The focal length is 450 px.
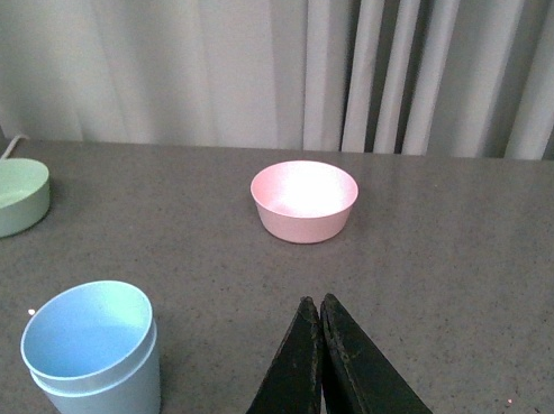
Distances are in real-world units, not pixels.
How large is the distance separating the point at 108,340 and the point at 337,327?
292 mm

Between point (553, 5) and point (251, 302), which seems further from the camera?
point (553, 5)

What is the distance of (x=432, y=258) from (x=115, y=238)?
34.9cm

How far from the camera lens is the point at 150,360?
0.282 metres

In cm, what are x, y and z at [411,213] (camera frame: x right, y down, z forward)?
(16.5, 0.8, 54.6)

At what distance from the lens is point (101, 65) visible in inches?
25.38

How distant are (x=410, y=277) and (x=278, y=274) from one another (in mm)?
133

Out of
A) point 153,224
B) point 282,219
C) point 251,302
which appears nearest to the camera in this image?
point 251,302

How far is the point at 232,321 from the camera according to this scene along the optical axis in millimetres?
400

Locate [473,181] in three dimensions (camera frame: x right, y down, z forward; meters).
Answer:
(0.272, -0.036, 0.615)

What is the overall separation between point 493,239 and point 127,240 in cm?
41.2

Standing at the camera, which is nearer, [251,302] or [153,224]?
[251,302]

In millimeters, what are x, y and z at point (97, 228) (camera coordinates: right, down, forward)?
(-209, 25, 521)

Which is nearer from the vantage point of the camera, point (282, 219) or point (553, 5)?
point (282, 219)

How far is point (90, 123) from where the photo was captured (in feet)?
2.344

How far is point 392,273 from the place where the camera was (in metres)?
0.454

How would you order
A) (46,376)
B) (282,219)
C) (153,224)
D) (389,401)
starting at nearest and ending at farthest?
(389,401), (46,376), (282,219), (153,224)

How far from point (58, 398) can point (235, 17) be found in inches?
19.38

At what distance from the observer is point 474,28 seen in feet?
1.889

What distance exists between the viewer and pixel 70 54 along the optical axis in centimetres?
64.2

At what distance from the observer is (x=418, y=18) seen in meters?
0.569

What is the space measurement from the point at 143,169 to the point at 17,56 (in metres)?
0.259

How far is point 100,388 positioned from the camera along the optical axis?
0.260 m
